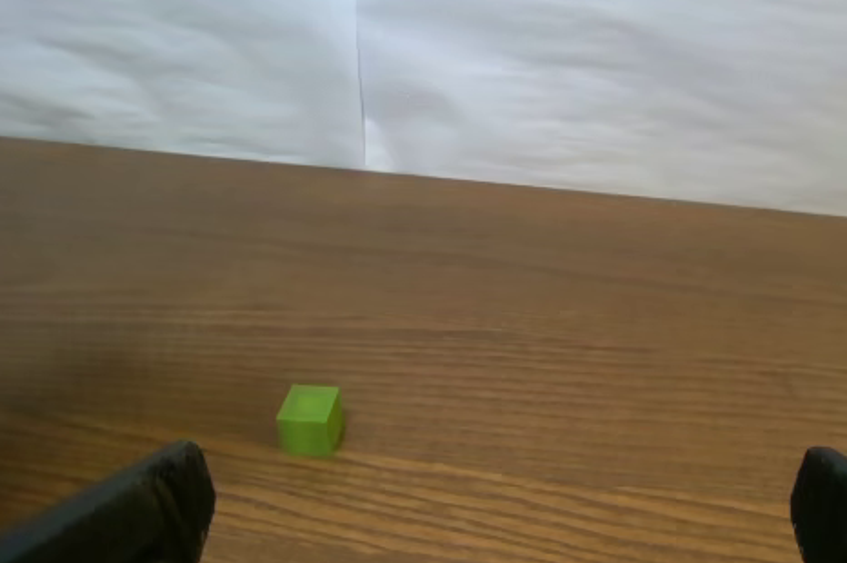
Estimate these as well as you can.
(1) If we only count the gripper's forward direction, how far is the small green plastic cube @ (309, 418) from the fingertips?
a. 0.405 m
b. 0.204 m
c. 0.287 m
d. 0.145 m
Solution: d
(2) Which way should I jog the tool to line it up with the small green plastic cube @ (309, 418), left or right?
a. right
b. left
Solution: b
